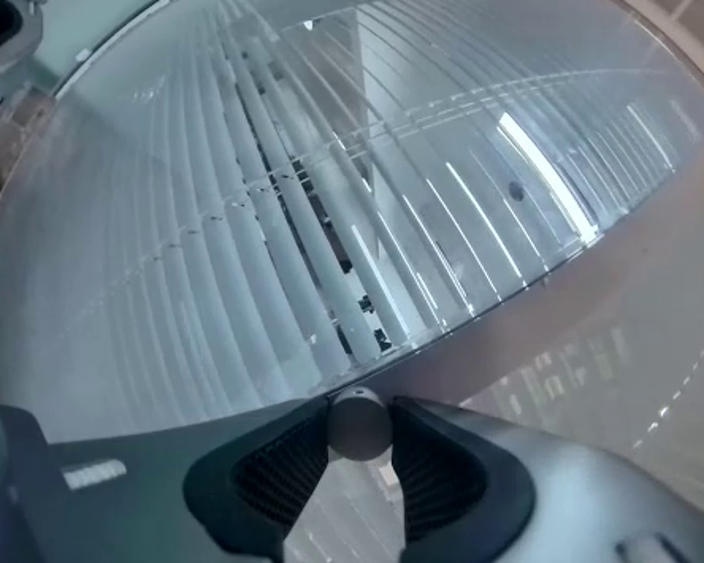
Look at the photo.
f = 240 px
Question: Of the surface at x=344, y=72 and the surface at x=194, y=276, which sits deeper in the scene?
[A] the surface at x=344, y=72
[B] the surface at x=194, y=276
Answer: [A] the surface at x=344, y=72

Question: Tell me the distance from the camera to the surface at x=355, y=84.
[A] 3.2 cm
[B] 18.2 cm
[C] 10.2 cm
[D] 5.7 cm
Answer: [B] 18.2 cm

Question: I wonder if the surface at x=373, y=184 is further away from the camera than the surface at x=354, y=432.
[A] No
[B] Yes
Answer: [B] Yes

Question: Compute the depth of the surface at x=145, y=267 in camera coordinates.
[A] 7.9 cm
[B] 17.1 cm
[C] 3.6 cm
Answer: [B] 17.1 cm

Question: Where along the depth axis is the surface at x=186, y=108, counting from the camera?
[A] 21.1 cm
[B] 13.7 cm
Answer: [A] 21.1 cm

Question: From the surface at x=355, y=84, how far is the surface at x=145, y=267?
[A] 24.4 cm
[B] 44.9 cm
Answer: [A] 24.4 cm

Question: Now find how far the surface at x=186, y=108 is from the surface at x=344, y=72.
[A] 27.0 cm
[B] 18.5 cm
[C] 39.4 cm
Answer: [B] 18.5 cm

